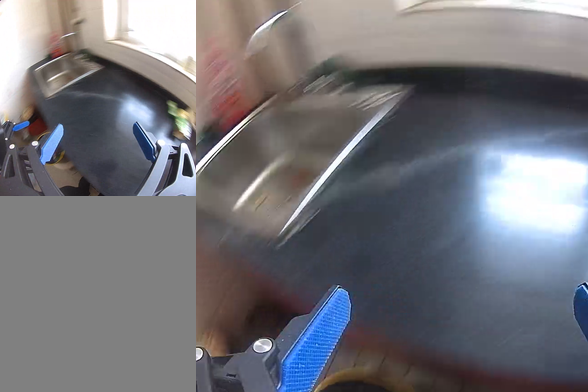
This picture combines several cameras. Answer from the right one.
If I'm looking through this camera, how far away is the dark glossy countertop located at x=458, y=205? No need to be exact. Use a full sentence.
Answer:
The camera is separated from the dark glossy countertop located at x=458, y=205 by 31 cm.
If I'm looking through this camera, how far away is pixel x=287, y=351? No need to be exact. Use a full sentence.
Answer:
The camera is separated from pixel x=287, y=351 by 7 cm.
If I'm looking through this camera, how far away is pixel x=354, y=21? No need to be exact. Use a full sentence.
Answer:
The camera is separated from pixel x=354, y=21 by 56 cm.
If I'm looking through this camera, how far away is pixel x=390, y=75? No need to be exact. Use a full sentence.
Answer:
The camera is separated from pixel x=390, y=75 by 62 cm.
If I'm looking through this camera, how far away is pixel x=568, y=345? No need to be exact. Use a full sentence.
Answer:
The camera is separated from pixel x=568, y=345 by 17 cm.
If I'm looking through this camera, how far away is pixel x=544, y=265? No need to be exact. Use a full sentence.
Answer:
The camera is separated from pixel x=544, y=265 by 23 cm.
